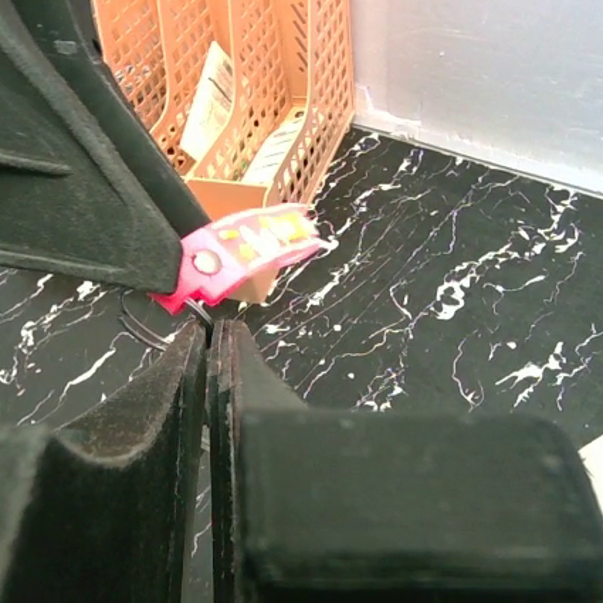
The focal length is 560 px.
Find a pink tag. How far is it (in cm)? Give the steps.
Location: (231, 249)
Opposite edges: (215, 223), (245, 281)
Apparent span = sqrt((245 - 215)**2 + (281 - 223)**2) = 65 px
Real span ~ 1.7 cm
Depth = focal length * real span / apparent span = 560 * 1.7 / 65 = 14.6 cm
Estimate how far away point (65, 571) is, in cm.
4.2
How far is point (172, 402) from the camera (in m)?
0.089
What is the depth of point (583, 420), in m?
0.379
